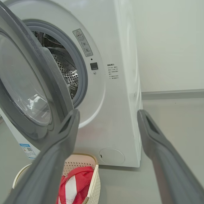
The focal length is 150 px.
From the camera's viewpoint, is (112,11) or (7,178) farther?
(7,178)

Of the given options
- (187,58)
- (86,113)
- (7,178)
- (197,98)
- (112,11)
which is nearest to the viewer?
(112,11)

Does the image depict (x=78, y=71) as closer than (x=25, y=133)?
Yes

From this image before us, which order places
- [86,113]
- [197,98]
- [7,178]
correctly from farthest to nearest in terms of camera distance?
1. [197,98]
2. [7,178]
3. [86,113]

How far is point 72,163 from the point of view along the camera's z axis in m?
0.604

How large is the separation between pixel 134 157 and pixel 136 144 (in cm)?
6.8

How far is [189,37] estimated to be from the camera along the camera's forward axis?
2.745 ft

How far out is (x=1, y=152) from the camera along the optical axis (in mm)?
940

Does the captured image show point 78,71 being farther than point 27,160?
No

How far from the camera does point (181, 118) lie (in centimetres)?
87.9

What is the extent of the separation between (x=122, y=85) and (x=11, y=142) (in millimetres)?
981

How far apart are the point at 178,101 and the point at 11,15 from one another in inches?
42.75

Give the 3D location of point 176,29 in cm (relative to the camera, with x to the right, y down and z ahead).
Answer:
(41.1, -40.7, 83.3)

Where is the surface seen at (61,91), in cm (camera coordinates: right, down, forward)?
(-7.8, -2.0, 27.5)

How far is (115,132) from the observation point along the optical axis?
53.3 cm

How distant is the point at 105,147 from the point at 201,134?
1.704 ft

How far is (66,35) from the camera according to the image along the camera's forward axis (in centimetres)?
42.4

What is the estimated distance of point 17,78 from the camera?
1.804 ft

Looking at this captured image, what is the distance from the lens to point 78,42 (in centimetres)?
42.5

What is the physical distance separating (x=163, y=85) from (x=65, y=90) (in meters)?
0.893

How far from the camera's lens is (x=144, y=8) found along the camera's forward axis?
826 mm

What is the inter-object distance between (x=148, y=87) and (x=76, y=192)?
832 mm

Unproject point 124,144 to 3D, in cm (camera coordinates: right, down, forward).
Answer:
(8.4, 16.2, 55.1)
